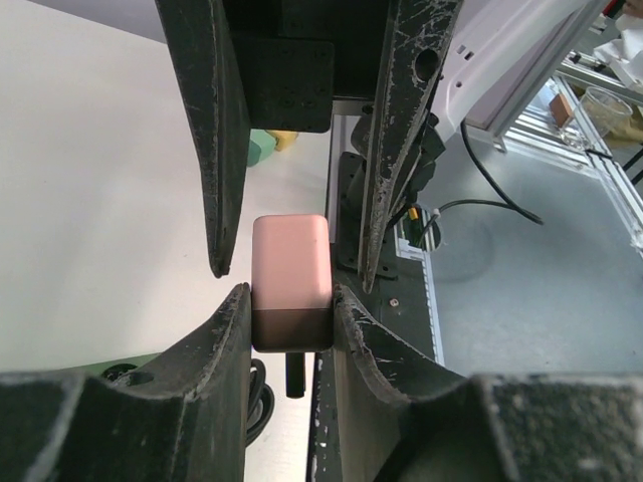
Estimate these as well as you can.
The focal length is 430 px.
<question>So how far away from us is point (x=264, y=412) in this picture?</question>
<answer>Depth: 33.2 cm.</answer>
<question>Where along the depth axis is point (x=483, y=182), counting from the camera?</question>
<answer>About 67.5 cm.</answer>
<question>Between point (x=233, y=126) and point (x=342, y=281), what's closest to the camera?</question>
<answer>Point (x=233, y=126).</answer>
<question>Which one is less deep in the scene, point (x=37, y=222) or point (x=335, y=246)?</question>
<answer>Point (x=37, y=222), I think.</answer>
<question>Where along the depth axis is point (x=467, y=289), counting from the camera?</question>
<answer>The camera is 51.2 cm from point (x=467, y=289).</answer>
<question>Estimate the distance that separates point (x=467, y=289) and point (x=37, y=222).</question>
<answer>The distance is about 45.8 cm.</answer>
